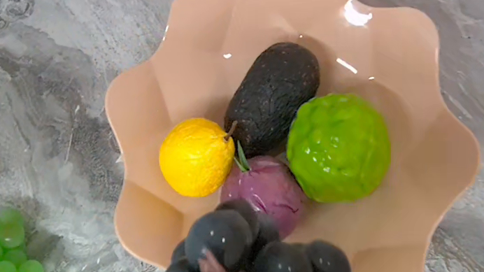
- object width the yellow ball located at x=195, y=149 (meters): 0.052
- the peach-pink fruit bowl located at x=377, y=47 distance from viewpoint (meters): 0.360
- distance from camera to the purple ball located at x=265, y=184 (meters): 0.312
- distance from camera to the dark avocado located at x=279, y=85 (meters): 0.337
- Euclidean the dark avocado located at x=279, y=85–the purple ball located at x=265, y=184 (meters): 0.068
